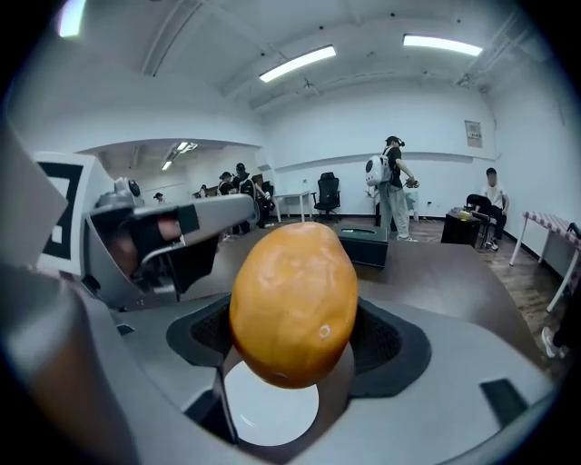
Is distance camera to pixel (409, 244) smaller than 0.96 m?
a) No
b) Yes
b)
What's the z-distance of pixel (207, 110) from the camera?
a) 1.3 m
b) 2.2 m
b)
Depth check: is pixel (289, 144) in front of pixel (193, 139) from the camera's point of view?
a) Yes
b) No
b)
